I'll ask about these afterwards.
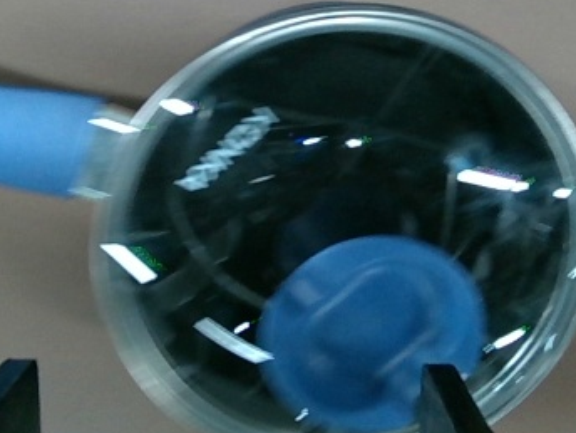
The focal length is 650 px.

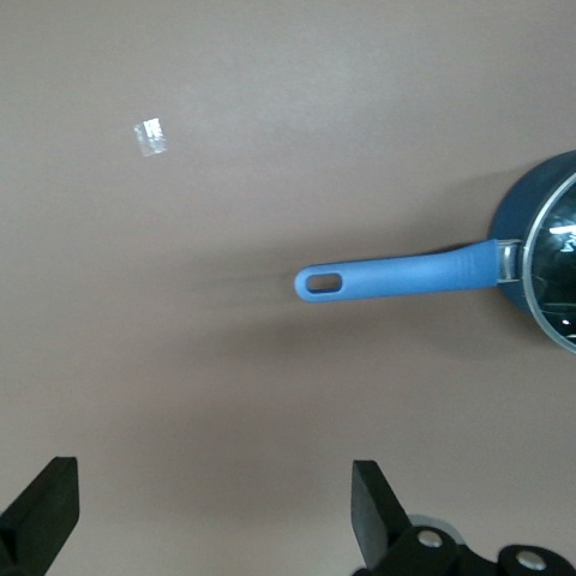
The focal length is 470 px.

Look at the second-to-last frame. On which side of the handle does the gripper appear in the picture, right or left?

right

